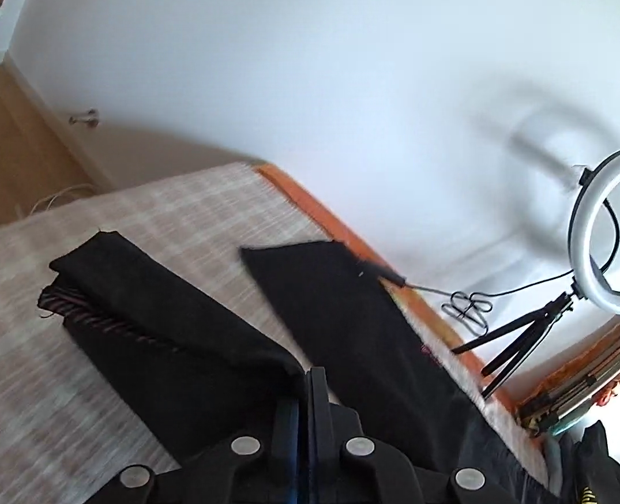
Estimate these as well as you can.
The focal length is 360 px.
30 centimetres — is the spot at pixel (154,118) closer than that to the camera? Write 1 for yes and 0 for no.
0
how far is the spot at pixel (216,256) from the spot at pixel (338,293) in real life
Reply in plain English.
The vector from the spot at pixel (338,293) to the spot at pixel (216,256) has a length of 14.6 centimetres.
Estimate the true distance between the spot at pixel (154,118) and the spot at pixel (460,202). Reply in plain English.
The distance of the spot at pixel (154,118) from the spot at pixel (460,202) is about 61.4 centimetres.
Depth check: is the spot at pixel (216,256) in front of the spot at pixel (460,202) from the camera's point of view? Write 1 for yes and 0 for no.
1
